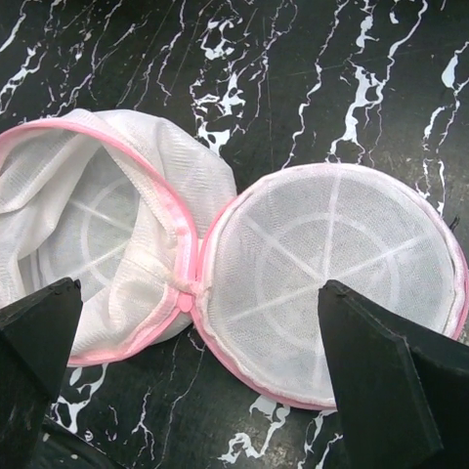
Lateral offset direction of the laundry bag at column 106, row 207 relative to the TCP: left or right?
left
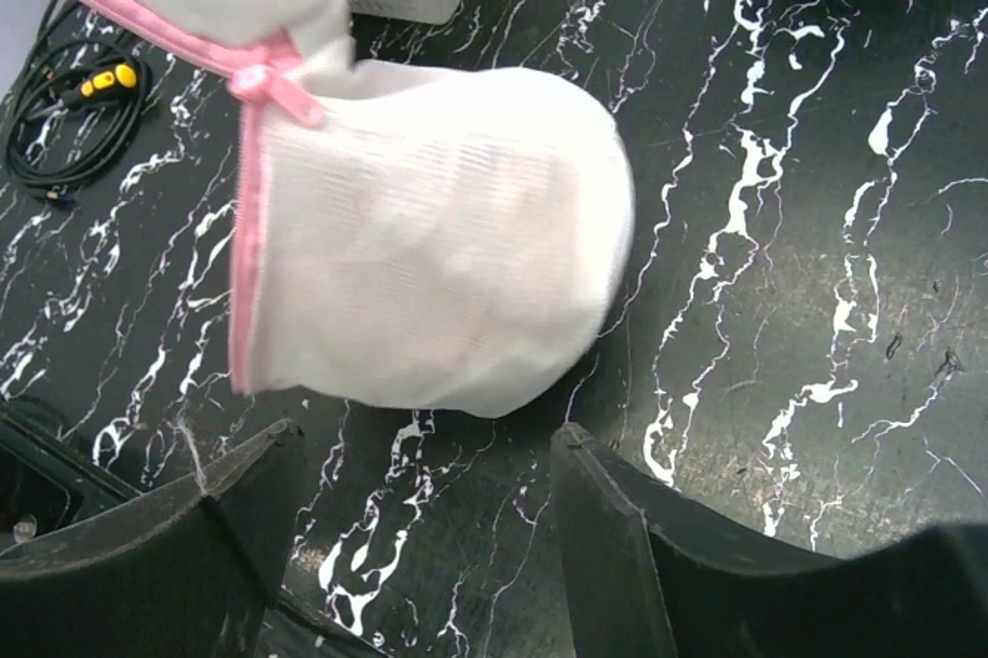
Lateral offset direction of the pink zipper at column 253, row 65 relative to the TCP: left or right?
left
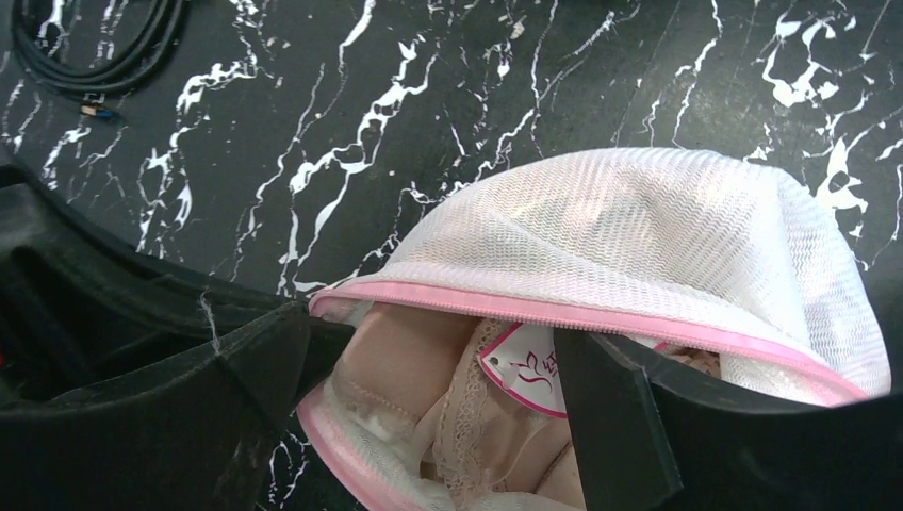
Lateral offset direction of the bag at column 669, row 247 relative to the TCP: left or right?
right
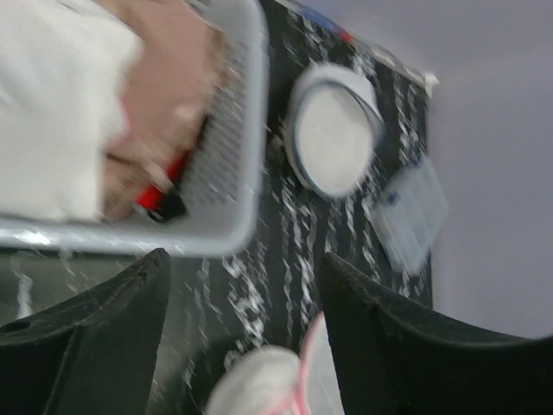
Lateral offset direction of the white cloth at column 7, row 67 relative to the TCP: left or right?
left
